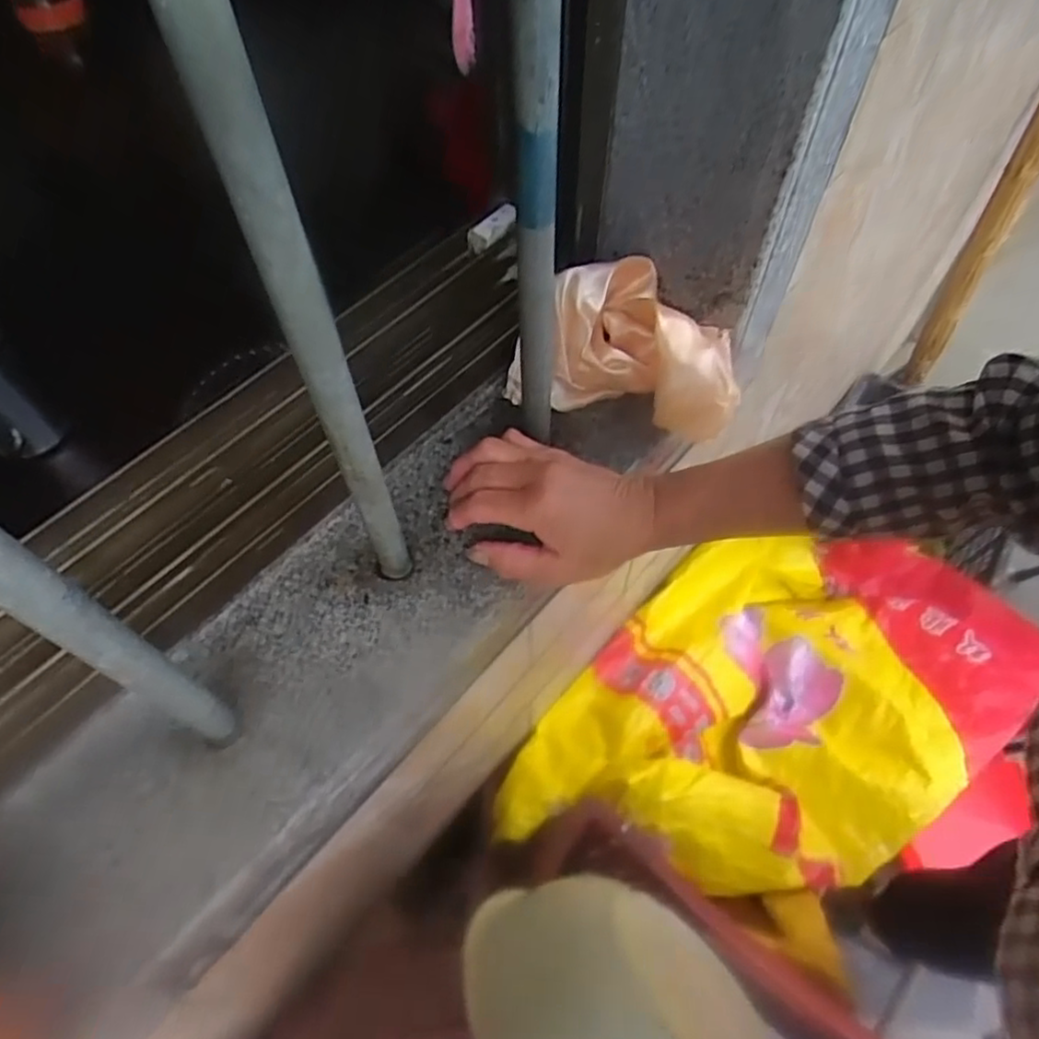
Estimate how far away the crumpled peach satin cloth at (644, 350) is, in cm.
50.5
